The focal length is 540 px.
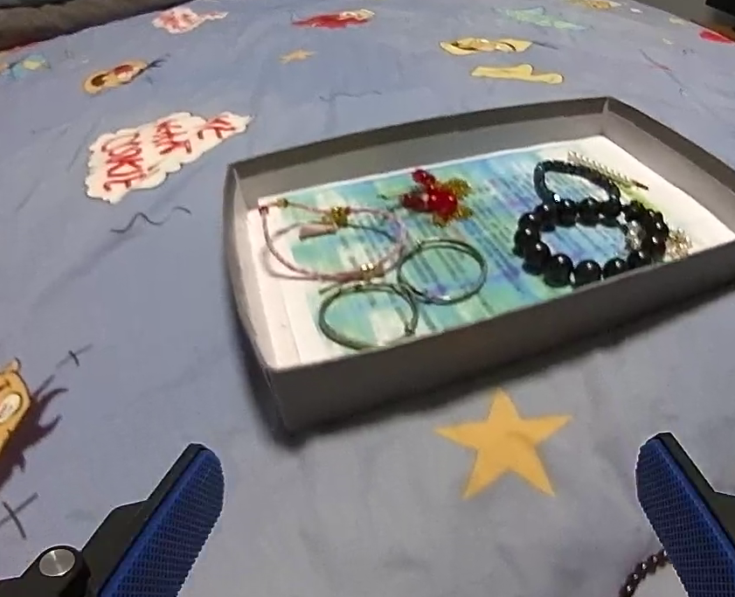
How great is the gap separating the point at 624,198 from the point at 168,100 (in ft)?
1.485

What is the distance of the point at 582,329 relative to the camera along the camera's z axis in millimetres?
223

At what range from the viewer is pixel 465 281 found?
27.0 centimetres

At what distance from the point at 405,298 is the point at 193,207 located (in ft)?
0.557

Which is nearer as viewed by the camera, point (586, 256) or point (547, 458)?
point (547, 458)

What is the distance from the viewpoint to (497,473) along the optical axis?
0.188 metres

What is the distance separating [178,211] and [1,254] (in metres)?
0.138

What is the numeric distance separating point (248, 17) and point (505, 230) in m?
0.748

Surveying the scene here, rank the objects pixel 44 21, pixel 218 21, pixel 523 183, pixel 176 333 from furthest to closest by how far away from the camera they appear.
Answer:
pixel 44 21 > pixel 218 21 > pixel 523 183 > pixel 176 333

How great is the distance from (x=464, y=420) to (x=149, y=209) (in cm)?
25.8

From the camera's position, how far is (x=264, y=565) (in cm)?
16.5

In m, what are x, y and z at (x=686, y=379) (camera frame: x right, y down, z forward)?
(0.141, 0.037, 0.208)

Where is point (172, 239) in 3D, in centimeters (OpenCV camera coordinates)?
(-12.1, -3.6, 31.7)

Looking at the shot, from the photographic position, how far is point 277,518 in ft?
0.589

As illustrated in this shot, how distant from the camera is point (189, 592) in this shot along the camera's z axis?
155 millimetres

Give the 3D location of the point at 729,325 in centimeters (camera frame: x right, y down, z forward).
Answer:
(17.8, 1.4, 22.4)

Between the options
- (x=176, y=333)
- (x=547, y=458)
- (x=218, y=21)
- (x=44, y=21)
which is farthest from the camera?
(x=44, y=21)

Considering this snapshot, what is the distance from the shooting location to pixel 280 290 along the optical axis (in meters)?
0.276

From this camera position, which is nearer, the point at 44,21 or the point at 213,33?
the point at 213,33

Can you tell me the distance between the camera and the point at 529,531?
17.5 cm

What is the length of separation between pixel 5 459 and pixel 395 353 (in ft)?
0.585

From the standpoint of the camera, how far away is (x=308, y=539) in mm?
173
